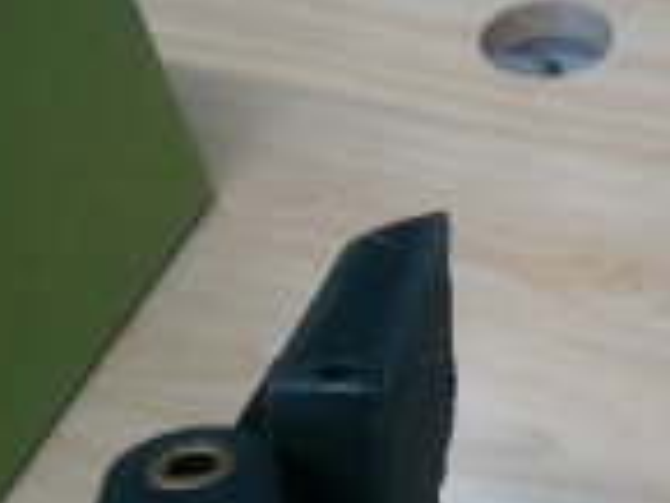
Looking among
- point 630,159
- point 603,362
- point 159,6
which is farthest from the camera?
point 159,6

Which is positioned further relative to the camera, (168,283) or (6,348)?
(168,283)

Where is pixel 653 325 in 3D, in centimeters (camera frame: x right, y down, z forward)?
(8.8, 2.1, 26.8)

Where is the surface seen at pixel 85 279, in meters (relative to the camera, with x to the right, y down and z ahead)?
(-0.065, 0.008, 0.291)

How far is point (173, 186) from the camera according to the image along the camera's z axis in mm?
320

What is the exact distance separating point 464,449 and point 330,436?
0.188 m

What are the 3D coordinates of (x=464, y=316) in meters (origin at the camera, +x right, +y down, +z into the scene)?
(0.037, 0.018, 0.286)

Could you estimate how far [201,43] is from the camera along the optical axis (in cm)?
40.8

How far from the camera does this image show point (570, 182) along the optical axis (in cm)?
31.3

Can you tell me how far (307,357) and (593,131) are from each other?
0.884 ft

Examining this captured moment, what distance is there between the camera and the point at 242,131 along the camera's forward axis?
365 mm

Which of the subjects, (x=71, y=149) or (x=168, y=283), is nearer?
(x=71, y=149)

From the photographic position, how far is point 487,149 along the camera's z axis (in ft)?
1.092

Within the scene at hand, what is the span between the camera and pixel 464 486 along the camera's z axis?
249mm

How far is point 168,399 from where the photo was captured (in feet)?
0.948

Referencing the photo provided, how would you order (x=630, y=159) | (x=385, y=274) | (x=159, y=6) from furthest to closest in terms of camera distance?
(x=159, y=6)
(x=630, y=159)
(x=385, y=274)

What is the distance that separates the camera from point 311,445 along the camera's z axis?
0.244 ft

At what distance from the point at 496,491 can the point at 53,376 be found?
0.399 feet

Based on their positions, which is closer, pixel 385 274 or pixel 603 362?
pixel 385 274

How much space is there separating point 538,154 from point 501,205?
0.026 meters

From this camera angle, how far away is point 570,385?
0.261 metres

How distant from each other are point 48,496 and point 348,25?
209 mm

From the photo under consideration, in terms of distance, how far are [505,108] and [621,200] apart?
0.061 m
